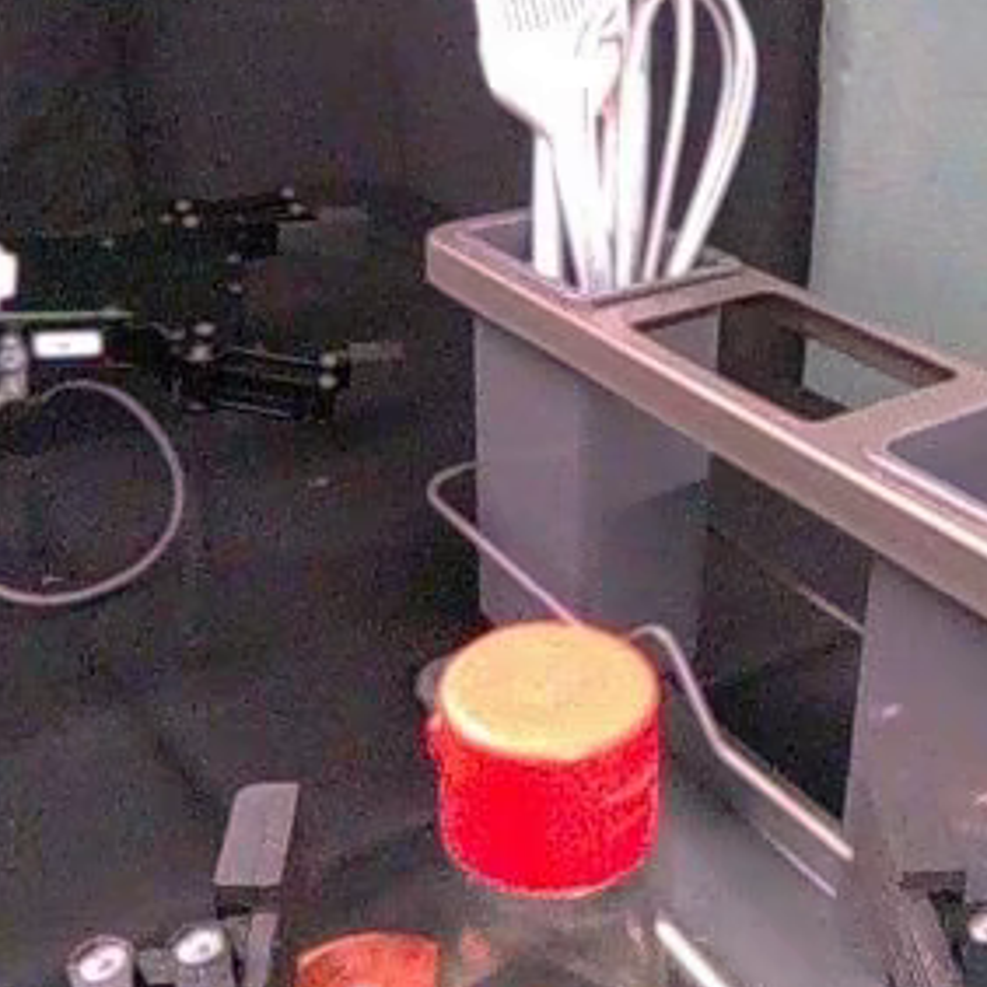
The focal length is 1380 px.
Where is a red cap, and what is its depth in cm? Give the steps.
Pixel: (547, 712)
Endpoints: (544, 624), (544, 894)
Size in the image = 894 - 624 = 270 px
Actual size ≈ 3.5 cm
Depth = focal length * actual size / size in the image = 1380 * 3.5 / 270 = 17.9 cm
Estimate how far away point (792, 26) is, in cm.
97.3
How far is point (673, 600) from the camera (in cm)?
39.4
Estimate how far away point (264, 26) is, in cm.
91.4
